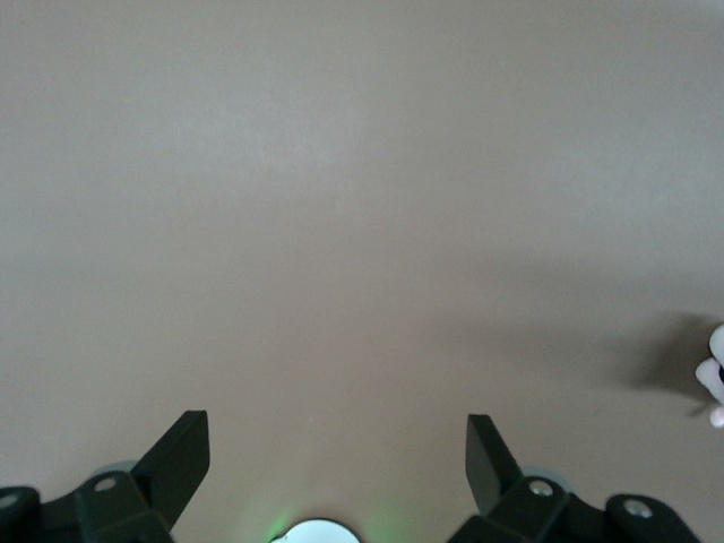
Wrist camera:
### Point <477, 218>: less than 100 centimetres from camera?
yes

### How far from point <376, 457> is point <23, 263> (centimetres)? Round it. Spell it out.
sixty-three centimetres

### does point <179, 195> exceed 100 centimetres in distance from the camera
no

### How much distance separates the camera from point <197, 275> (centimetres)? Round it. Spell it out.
sixty-five centimetres

